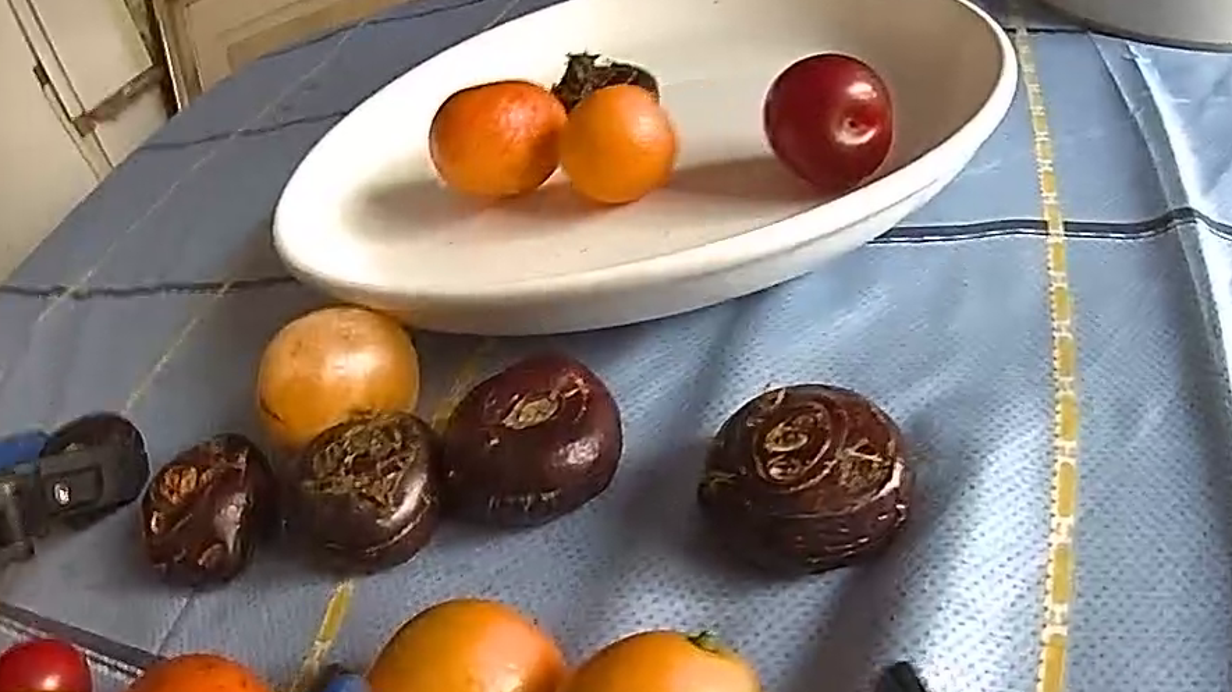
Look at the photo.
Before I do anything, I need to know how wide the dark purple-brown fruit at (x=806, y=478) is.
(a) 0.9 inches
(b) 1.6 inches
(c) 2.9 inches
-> b
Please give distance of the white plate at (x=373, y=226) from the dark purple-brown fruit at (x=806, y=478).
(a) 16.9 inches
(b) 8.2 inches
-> b
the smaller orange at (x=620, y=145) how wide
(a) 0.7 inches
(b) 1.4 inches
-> b
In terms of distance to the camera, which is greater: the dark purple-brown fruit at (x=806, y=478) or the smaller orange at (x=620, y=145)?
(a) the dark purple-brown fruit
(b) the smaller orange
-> b
